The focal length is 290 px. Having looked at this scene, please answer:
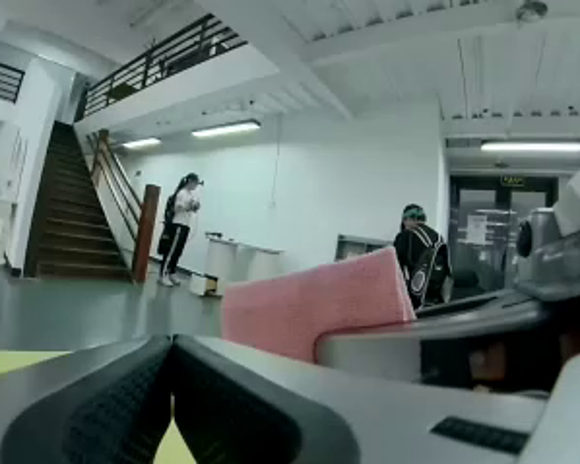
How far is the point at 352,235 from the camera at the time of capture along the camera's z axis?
134.02 inches

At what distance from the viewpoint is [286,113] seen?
389.9 centimetres

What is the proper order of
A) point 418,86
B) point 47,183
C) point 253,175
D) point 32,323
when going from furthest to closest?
point 253,175 > point 418,86 > point 47,183 > point 32,323

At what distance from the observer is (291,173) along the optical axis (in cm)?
382.5

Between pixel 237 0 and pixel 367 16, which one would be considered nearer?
pixel 237 0

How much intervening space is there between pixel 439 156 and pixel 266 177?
2068mm

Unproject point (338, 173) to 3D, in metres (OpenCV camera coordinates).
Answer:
(0.578, -0.664, 3.569)

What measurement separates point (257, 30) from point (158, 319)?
250.4cm

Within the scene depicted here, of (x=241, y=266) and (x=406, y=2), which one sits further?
(x=241, y=266)

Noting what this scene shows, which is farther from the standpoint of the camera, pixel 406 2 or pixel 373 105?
pixel 373 105

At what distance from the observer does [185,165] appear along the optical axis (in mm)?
4686

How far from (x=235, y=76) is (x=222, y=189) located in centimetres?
188.7

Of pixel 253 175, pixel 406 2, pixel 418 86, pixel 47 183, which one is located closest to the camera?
pixel 406 2

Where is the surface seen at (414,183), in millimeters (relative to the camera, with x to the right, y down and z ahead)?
(1311, -472, 3211)

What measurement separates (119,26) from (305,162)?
5.88m

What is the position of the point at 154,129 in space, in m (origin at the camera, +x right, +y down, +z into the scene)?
(-2.275, -1.807, 4.532)

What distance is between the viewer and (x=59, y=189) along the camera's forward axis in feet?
10.85

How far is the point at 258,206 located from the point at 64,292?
2.63m

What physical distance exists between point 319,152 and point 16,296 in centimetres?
356.9

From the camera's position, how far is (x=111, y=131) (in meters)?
4.30

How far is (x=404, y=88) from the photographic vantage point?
3080 millimetres

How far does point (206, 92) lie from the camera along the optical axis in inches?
117.18

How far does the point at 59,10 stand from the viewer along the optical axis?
3.89 m
